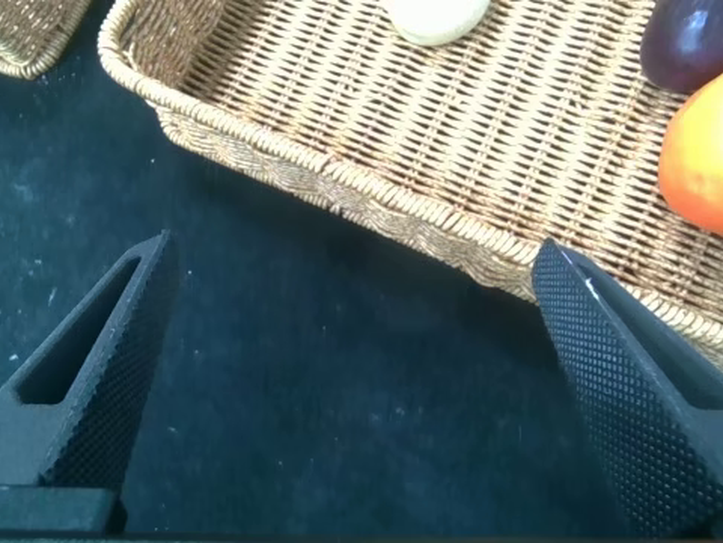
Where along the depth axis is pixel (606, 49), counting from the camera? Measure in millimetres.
273 millimetres.
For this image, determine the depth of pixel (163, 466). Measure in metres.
0.247 metres.
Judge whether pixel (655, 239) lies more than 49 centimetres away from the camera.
Nope.
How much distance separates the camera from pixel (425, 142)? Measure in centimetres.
26.9 centimetres.
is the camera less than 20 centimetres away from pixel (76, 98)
Nope.
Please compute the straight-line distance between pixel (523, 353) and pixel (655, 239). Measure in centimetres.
8.5 centimetres.
